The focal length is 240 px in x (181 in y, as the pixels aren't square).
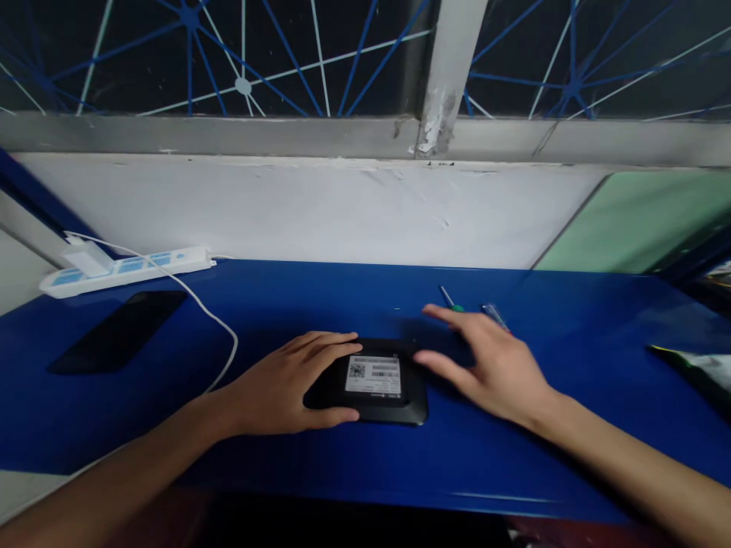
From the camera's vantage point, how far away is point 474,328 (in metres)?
0.211

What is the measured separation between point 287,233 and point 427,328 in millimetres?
332

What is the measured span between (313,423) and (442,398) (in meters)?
0.130

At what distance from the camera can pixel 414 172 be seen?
0.347 metres

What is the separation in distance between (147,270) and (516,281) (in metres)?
0.704

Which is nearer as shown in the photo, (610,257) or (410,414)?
(410,414)

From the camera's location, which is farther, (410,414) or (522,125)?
(522,125)

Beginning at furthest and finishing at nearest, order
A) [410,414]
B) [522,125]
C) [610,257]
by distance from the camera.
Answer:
1. [610,257]
2. [522,125]
3. [410,414]

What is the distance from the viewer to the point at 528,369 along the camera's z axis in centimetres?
20.9

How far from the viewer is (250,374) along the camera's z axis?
239 millimetres

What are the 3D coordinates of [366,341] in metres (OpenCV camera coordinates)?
(0.001, 0.112, 0.302)

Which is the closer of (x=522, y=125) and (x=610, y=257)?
(x=522, y=125)

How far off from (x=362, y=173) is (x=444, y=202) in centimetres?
14.5

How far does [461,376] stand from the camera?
0.675 feet

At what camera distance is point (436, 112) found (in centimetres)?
34.1

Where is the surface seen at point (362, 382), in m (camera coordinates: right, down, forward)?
(-0.003, 0.152, 0.257)

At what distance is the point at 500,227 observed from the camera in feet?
1.399

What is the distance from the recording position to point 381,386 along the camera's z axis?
253 millimetres

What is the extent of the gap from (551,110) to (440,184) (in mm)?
240

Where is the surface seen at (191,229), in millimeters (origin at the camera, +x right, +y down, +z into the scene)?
(-340, -114, 466)

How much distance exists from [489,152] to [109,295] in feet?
2.539

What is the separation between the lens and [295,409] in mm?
218

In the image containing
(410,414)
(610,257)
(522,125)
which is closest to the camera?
(410,414)
